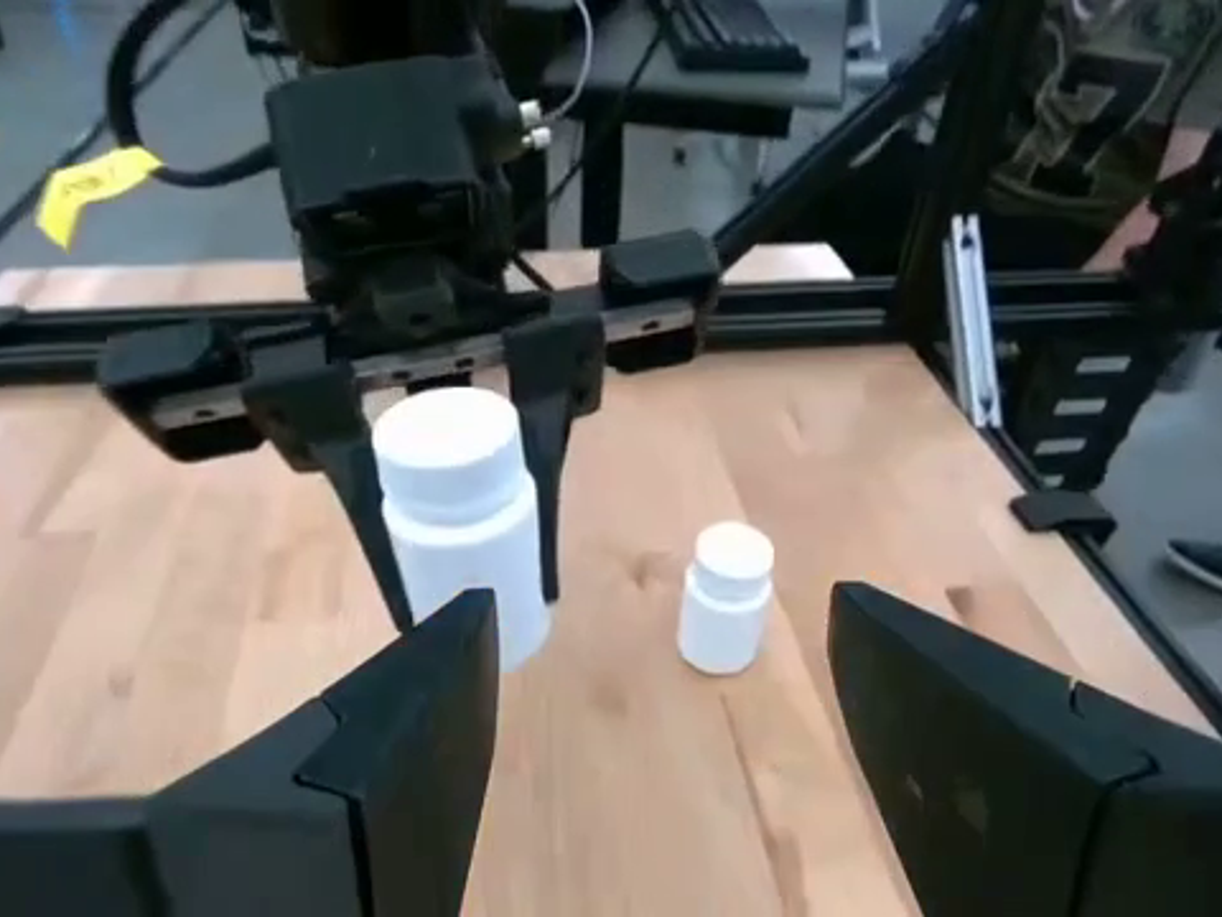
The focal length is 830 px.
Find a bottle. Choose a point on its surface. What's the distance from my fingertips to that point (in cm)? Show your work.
Where the fingertips would meet: at (658, 612), depth ≈ 11.0 cm
Bottle: at (459, 485), depth ≈ 19.0 cm
Forward = object depth − fingertip depth = 19.0 − 11.0 = 8.0 cm
Right of the fingertips ≈ -3.8 cm
Down from the fingertips ≈ -1.5 cm
Total distance = √(forward² + right² + down²) = √(8.0² + (-3.8)² + (-1.5)²) = 9.0 cm
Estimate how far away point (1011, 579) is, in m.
0.464
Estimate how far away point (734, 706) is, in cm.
39.6
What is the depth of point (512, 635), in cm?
21.9
